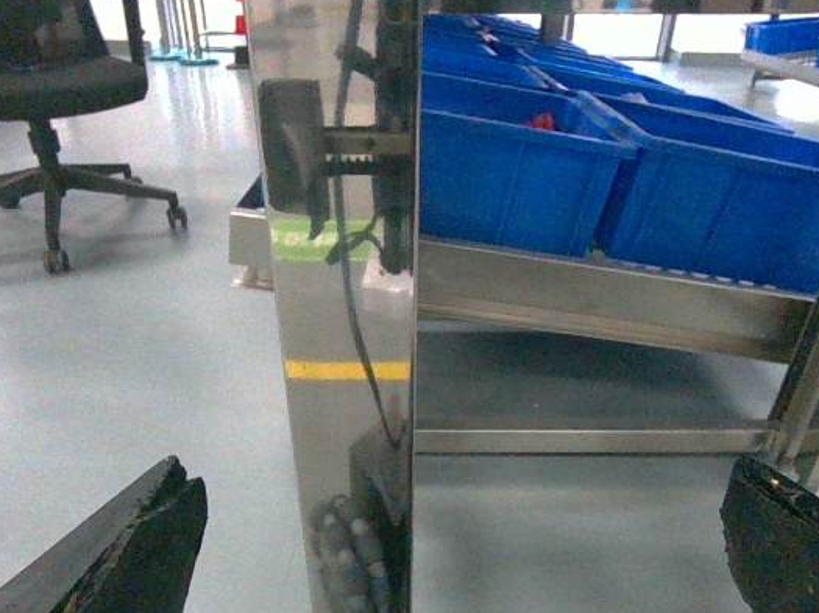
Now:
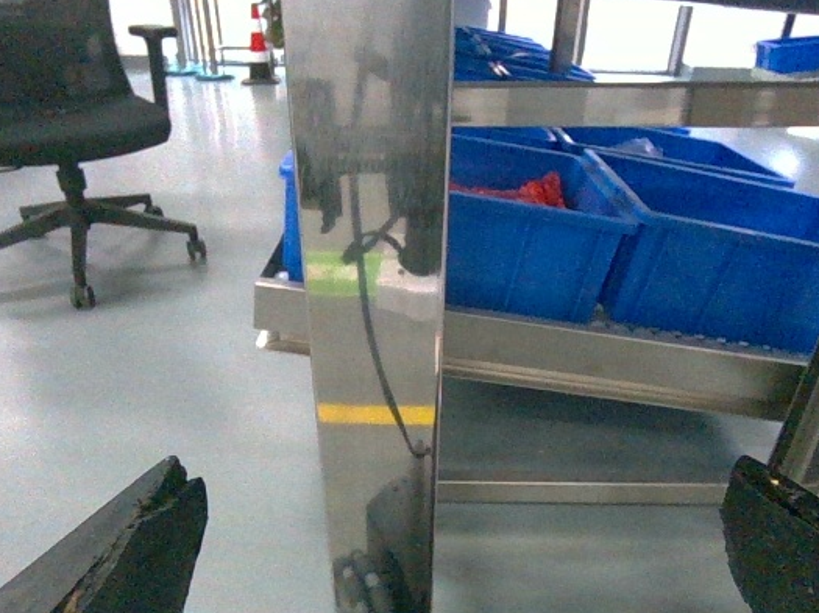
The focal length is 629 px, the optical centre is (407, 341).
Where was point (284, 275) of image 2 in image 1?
[263, 209]
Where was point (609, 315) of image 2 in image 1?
[606, 250]
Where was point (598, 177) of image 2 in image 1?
[593, 112]
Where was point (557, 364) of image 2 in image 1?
[552, 302]
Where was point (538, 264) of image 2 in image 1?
[531, 194]
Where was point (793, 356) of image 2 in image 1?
[798, 294]
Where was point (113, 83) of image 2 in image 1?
[87, 41]
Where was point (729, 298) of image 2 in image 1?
[731, 232]
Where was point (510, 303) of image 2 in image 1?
[502, 238]
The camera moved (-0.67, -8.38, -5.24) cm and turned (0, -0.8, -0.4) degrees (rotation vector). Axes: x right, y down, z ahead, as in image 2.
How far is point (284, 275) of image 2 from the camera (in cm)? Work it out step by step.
In image 1: (263, 209)
Lens distortion: small
With the camera's turn undone = (263, 209) rotated by (0, 0.8, 0.4) degrees = (273, 208)
Disparity in y = 208 - 275 = -67 px
Pixels from centre = 208 - 341 = -133 px
Depth = (focal length × move down - pixels from centre × move ahead) / disparity = (629 × (-8.38) - (-133) × (-5.24)) / (-67) = (-5271.02 - 696.92) / (-67) = -5967.94 / (-67) = 89.1 cm
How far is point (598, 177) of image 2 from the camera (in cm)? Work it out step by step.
In image 1: (593, 112)
Lens distortion: small
With the camera's turn undone = (593, 112) rotated by (0, 0.8, 0.4) degrees = (604, 112)
Disparity in y = 112 - 177 = -65 px
Pixels from centre = 112 - 341 = -229 px
Depth = (focal length × move down - pixels from centre × move ahead) / disparity = (629 × (-8.38) - (-229) × (-5.24)) / (-65) = (-5271.02 - 1199.96) / (-65) = -6470.98 / (-65) = 99.6 cm
